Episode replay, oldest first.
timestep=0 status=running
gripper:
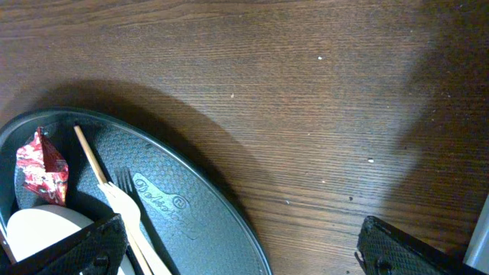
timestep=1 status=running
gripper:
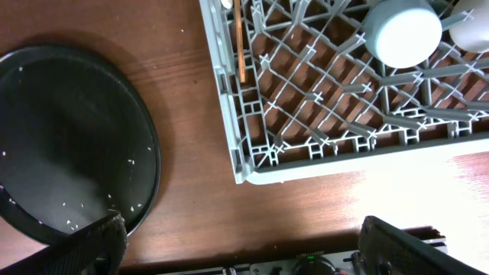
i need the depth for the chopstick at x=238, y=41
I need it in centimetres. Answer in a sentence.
Relative to the camera, the chopstick at x=238, y=41 sits at a depth of 34.1 cm.

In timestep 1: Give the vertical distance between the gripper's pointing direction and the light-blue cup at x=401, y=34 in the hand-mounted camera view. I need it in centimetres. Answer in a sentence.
Measured in the wrist cam image, the light-blue cup at x=401, y=34's vertical distance from the end effector's aim line is 6.2 cm up.

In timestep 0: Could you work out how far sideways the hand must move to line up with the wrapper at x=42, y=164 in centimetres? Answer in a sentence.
Seen from the wrist camera, the wrapper at x=42, y=164 is offset from the fingertips by 20.7 cm left.

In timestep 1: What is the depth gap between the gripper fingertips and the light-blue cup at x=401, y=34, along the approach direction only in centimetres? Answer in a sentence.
The remaining forward travel before the fingers are even with the light-blue cup at x=401, y=34 is 19.6 cm.

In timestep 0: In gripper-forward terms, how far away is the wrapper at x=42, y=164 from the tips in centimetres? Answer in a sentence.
Along where the gripper points, the separation between its tips and the wrapper at x=42, y=164 is 14.5 cm.

